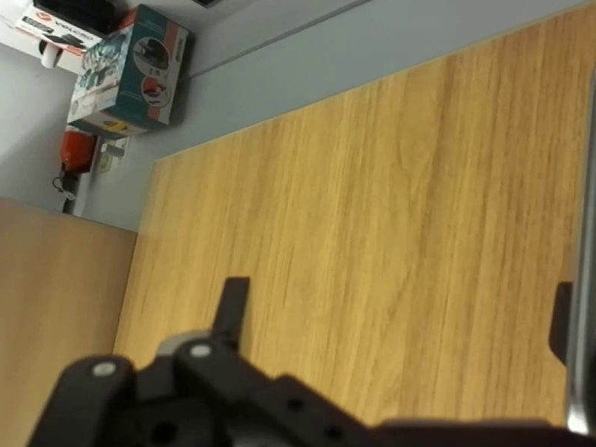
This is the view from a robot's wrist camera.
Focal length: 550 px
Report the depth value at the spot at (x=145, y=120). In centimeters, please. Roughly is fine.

The spot at (x=145, y=120) sits about 124 cm away.

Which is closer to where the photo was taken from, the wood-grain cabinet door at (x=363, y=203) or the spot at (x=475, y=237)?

The spot at (x=475, y=237) is in front.

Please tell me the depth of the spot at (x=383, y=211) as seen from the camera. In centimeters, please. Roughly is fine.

27 cm from the camera.

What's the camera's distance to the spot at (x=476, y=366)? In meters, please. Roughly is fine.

Its depth is about 0.22 m.

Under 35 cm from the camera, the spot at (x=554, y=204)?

Yes

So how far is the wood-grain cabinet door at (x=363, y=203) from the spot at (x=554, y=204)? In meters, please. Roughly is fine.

About 0.10 m apart.

